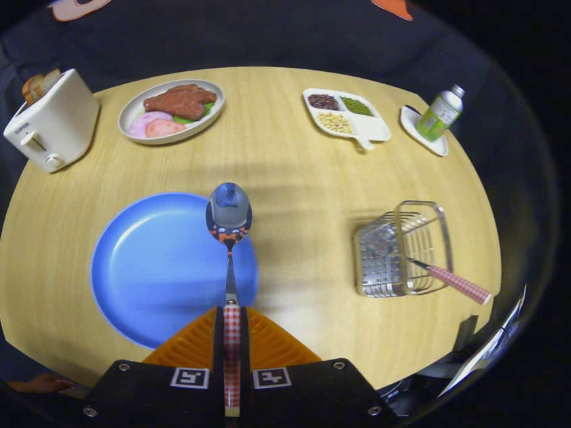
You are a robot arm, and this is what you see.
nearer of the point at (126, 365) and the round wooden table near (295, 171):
The point at (126, 365)
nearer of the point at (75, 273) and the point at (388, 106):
The point at (75, 273)
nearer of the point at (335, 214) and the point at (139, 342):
The point at (139, 342)
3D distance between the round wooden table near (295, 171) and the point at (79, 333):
17.1 inches
